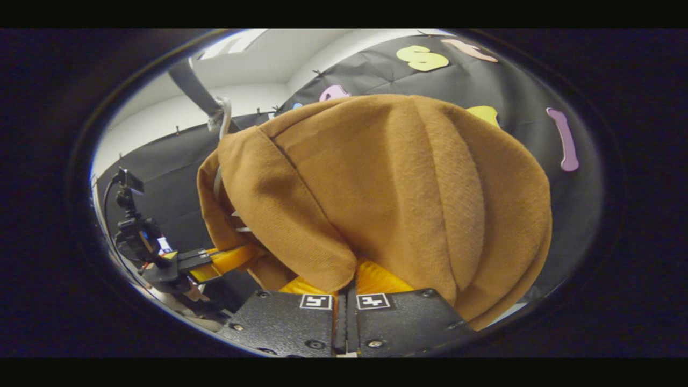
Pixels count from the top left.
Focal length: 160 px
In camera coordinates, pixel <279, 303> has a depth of 6.2 centimeters.
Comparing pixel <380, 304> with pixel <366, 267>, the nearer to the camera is pixel <380, 304>.
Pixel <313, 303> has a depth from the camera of 6.5 centimeters.
